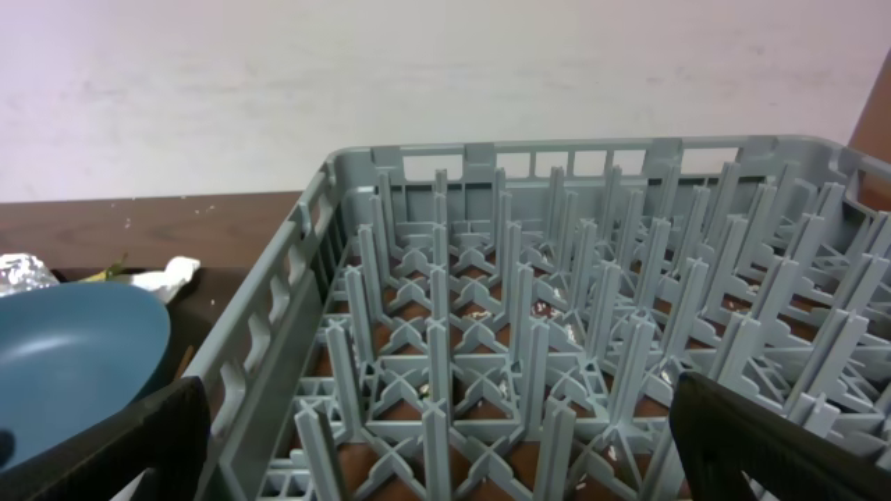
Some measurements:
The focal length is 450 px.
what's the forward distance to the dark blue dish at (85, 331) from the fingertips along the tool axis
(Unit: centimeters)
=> 21.2 centimeters more.
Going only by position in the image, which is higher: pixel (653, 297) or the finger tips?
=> Pixel (653, 297) is higher in the image.
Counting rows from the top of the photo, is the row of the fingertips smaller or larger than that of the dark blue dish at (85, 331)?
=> The row number is larger for the fingertips.
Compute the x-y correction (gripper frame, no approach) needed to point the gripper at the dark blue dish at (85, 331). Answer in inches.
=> The gripper should go 10.8 inches left and 5.1 inches down.
